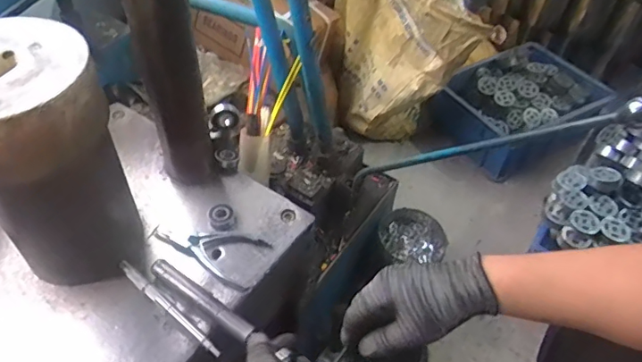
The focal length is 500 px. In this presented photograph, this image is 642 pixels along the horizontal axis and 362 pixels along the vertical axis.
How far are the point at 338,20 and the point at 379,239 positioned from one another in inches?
25.55

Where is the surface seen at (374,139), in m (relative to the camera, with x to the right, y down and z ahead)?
(0.148, -0.113, 1.387)

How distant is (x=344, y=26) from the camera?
1305mm

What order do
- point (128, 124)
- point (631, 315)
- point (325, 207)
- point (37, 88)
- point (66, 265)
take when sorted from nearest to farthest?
point (37, 88) → point (631, 315) → point (66, 265) → point (128, 124) → point (325, 207)

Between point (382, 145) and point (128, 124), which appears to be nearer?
point (128, 124)

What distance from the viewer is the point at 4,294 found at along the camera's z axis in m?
0.56

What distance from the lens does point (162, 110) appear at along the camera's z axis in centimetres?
59.5

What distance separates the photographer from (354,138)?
139.4 centimetres

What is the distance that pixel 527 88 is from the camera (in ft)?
4.48

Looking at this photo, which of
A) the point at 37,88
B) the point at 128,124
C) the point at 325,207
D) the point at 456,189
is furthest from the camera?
the point at 456,189

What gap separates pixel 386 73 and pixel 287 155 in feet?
1.59

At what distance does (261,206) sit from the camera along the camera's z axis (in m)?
0.66

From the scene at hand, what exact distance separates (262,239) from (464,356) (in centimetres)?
62.0

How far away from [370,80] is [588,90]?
2.157 ft

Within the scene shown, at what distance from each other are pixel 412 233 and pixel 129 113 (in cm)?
54.3

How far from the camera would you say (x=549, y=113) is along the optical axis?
1.37m

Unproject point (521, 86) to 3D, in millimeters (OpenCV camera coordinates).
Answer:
(542, -257, 1367)

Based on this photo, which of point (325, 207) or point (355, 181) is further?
point (325, 207)

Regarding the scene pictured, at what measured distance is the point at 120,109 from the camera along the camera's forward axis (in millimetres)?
772

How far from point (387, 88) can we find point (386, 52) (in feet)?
0.28

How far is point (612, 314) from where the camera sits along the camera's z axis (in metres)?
0.45

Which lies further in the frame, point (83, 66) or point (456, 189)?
point (456, 189)

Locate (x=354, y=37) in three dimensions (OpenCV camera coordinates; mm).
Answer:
(84, -354, 1248)
